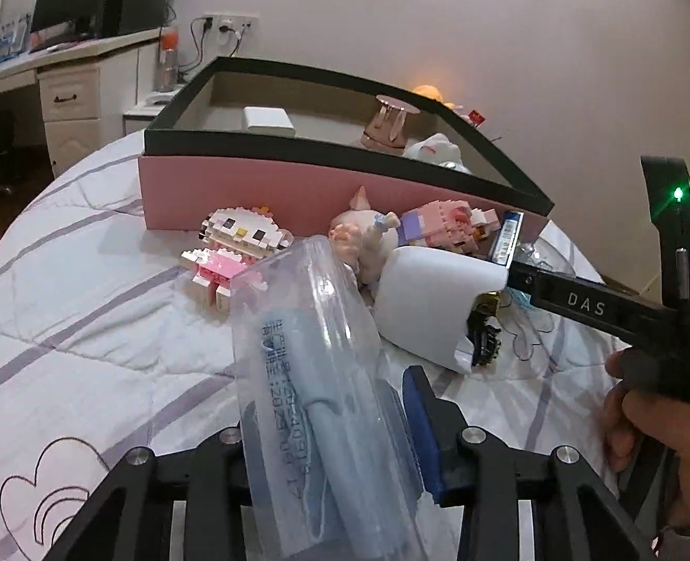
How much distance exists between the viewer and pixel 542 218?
0.214 metres

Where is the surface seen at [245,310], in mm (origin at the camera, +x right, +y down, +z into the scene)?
(-31, 9, 97)

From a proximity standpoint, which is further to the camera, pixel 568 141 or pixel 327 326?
pixel 568 141

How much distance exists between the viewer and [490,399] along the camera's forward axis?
141mm

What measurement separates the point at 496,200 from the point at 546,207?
0.058 metres

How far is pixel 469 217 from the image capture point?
162mm

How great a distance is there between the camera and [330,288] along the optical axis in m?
0.094

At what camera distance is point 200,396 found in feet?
0.345

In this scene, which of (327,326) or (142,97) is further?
(142,97)

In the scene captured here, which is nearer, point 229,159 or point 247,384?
point 247,384

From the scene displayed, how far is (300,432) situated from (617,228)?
2512 mm

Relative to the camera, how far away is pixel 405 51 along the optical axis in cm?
106.2

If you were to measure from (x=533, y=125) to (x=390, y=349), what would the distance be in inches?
64.24

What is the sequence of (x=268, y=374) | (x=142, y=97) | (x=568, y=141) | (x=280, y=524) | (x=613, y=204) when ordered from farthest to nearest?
(x=613, y=204) > (x=568, y=141) > (x=142, y=97) > (x=268, y=374) > (x=280, y=524)

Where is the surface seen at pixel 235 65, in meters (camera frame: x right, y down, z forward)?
(-0.119, -0.233, 0.278)

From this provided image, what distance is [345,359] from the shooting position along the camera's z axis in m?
0.081

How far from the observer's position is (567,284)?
134mm

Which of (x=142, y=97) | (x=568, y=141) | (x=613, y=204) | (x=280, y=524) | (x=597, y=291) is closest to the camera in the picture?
(x=280, y=524)

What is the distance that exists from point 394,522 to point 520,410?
0.116m

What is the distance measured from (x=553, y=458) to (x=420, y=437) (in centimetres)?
3.9

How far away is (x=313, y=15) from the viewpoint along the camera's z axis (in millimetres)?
950

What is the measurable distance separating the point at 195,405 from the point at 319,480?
63 mm

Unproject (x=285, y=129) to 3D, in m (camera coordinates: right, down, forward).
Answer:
(-0.047, -0.119, 0.231)
